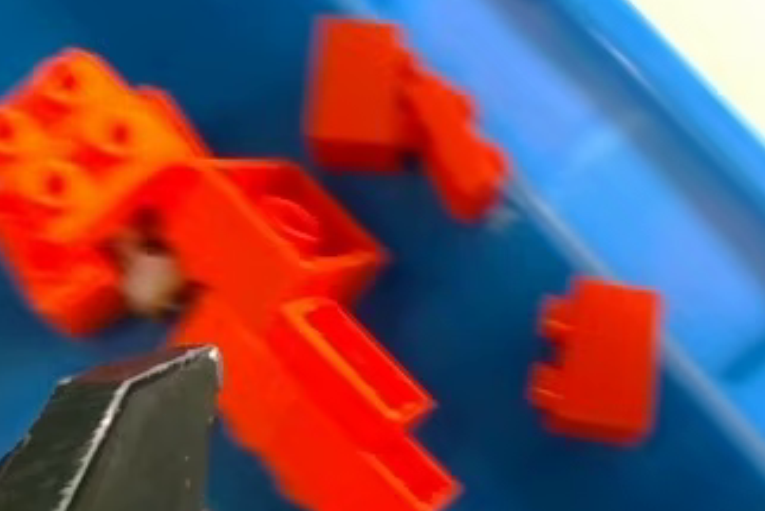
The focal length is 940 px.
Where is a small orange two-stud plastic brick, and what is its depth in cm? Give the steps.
Position in the image: (597, 386)
Edges: (585, 439), (611, 284)
Size in the image = √((611 − 585)² + (439 − 284)²) = 157 px
True size ≈ 3.1 cm
Distance from the camera = focal length × true size / size in the image = 940 × 3.1 / 157 = 18.6 cm
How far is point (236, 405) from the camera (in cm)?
16.9
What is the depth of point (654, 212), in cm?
19.7
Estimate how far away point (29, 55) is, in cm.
21.1
